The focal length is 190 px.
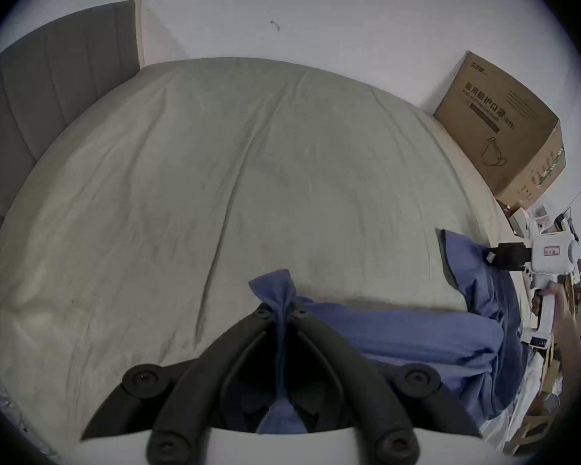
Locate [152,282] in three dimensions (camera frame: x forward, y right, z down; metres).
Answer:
(0.137, -0.120, 0.046)

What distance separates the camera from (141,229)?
156mm

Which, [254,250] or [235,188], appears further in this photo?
[235,188]

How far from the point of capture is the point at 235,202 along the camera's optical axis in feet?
0.640

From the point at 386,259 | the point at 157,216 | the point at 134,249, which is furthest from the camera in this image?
the point at 386,259

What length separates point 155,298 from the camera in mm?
132

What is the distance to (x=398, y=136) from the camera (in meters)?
0.384

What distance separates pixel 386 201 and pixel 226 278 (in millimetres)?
225

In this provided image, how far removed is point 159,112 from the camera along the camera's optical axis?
25.8cm

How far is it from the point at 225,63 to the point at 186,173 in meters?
0.583

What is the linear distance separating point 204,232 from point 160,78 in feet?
1.918

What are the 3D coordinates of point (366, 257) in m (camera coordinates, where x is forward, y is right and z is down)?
(0.196, 0.081, 0.028)

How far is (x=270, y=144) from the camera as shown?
25.4 cm

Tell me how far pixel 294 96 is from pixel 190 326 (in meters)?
0.465

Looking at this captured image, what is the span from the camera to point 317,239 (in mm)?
194

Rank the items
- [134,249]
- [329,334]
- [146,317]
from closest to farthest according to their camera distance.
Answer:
1. [329,334]
2. [146,317]
3. [134,249]

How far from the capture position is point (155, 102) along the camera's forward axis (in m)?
0.278

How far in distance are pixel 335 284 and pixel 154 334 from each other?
16.6 cm

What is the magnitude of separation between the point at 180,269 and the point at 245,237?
68mm

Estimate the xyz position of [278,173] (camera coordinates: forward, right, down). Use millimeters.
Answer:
(228, -14, -73)

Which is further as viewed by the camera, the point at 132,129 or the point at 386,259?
the point at 132,129

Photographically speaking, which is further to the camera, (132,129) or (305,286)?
(132,129)

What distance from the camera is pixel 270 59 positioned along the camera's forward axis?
56.9 centimetres
